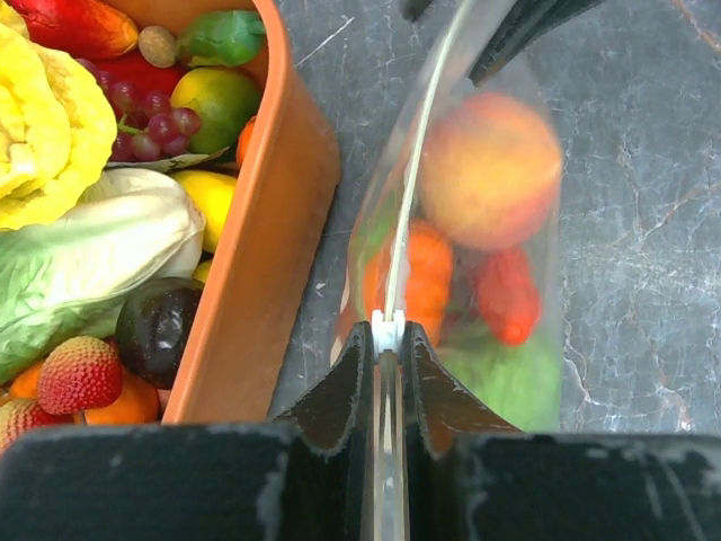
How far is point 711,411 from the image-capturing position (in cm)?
31.6

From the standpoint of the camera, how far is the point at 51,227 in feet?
0.878

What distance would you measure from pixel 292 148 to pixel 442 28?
20.3 centimetres

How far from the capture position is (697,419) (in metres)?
0.317

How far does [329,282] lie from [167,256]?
146 millimetres

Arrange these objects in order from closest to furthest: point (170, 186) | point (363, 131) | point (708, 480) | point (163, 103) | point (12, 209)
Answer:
point (708, 480) < point (12, 209) < point (170, 186) < point (163, 103) < point (363, 131)

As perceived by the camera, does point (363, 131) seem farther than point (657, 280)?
Yes

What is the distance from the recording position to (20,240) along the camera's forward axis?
0.273 m

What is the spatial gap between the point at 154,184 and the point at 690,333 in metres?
0.367

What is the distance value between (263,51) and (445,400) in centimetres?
27.5

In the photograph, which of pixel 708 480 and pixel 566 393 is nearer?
pixel 708 480

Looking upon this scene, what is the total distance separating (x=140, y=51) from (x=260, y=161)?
203 mm

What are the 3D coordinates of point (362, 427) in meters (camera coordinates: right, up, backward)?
(0.000, -0.025, -0.076)

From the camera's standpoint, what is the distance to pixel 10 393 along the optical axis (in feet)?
0.949

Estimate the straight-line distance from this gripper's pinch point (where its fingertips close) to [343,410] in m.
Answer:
0.068

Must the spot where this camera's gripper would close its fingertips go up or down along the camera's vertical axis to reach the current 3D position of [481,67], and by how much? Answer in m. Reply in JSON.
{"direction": "up", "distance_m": 0.090}

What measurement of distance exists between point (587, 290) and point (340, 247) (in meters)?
0.197

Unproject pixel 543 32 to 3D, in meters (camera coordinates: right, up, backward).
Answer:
(0.063, 0.081, -0.161)

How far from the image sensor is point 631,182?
351 mm

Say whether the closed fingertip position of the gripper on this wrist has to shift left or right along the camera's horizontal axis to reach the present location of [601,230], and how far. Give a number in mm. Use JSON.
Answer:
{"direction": "right", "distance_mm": 171}

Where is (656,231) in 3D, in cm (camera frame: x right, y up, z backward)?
(21.8, 2.9, -34.1)

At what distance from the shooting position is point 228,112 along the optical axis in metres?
0.357

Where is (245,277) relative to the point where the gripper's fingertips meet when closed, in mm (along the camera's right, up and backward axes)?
(-72, 15, -123)

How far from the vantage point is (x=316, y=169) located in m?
0.341

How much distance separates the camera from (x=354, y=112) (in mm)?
422

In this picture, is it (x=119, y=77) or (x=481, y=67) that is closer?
(x=481, y=67)

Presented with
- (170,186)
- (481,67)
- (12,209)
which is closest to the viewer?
(481,67)
